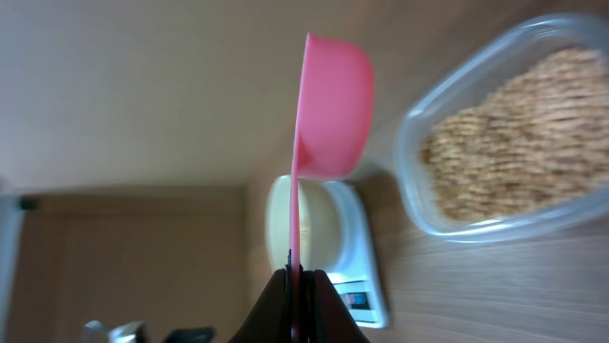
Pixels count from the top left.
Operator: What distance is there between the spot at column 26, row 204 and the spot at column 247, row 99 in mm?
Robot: 857 millimeters.
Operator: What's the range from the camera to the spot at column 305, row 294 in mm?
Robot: 82 millimeters.
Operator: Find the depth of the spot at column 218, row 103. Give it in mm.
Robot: 720 millimeters.
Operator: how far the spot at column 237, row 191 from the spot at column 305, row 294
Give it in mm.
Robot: 1220 millimeters.
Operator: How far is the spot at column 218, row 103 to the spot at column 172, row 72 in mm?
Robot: 132 millimeters.
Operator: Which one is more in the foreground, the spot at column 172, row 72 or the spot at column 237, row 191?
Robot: The spot at column 172, row 72.
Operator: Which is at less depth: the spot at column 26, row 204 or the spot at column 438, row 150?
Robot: The spot at column 438, row 150.
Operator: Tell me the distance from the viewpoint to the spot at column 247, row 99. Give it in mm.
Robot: 720 millimeters.
